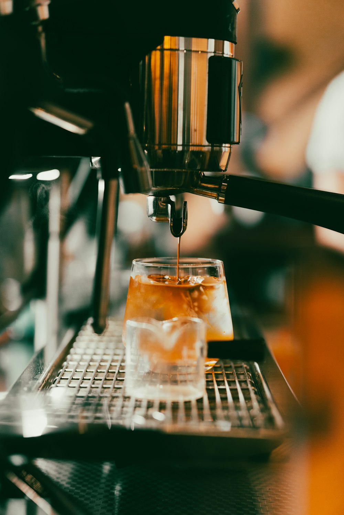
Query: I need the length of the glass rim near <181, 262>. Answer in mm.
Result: approx. 75 millimetres
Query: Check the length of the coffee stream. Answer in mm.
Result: approx. 37 millimetres
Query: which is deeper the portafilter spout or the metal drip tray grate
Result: the portafilter spout
